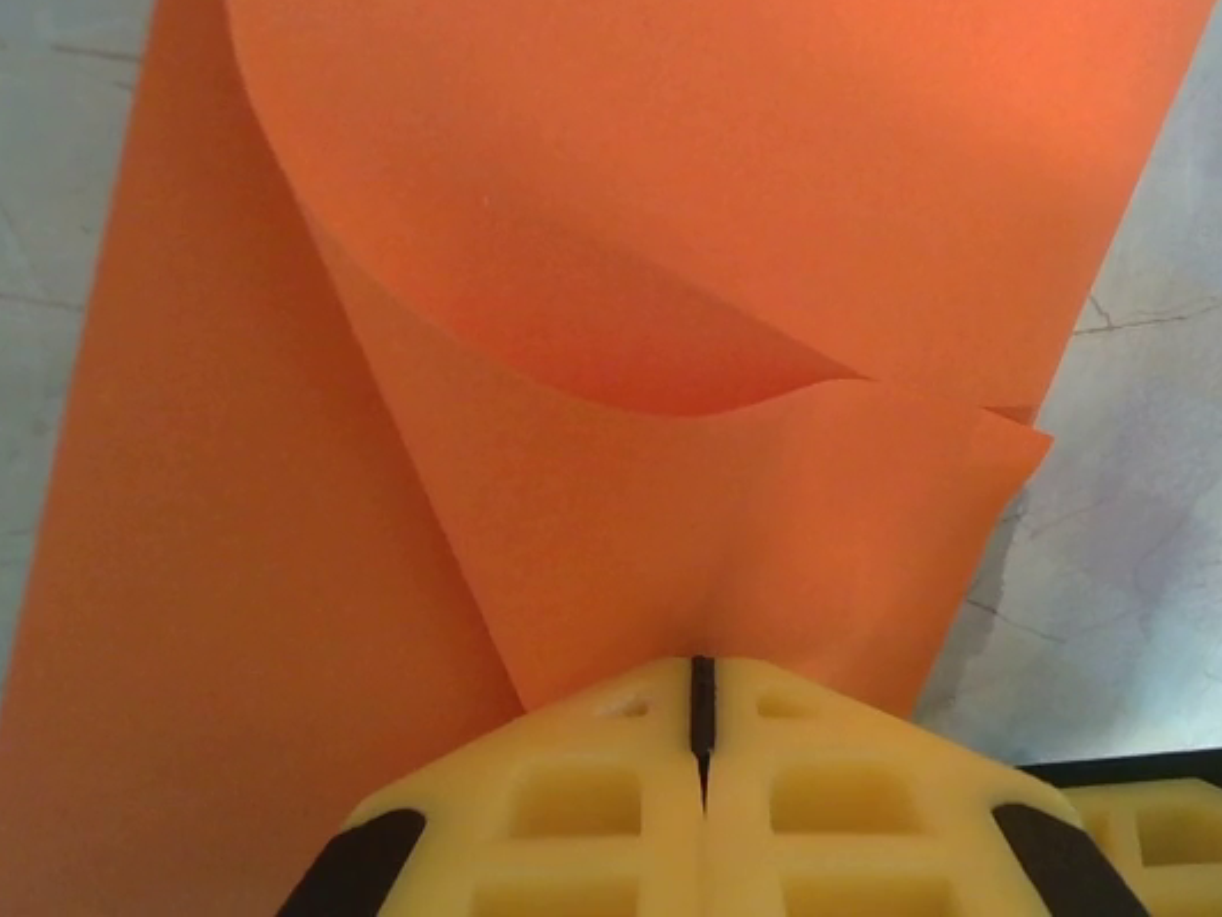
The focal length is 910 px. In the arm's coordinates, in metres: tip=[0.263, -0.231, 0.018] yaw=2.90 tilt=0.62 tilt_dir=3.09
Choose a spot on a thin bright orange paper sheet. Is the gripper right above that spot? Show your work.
Thin bright orange paper sheet: pixel (621, 194)
Going straight down, the gripper lands at: (693, 698)
Gap right in the picture: about -0.007 m
Gap up in the picture: about 0.053 m
Picture right, in the arm's axes = (cos(yaw), sin(yaw)) = (cos(2.90), sin(2.90)) = (-0.971, 0.239)
Picture up, in the arm's axes = (-sin(yaw), cos(yaw)) = (-0.239, -0.971)
Move = gap right * picture right + gap up * picture up = -0.007 * (-0.971, 0.239) + 0.053 * (-0.239, -0.971) = (-0.006, -0.053) m
Goal = tip + move = (0.263, -0.231) + (-0.006, -0.053) = (0.257, -0.284) m
Distance to move = sqrt((-0.006)^2 + (-0.053)^2) = 0.053 m
Lined up (within 0.02 m)? 0.053 >= 0.02, so no
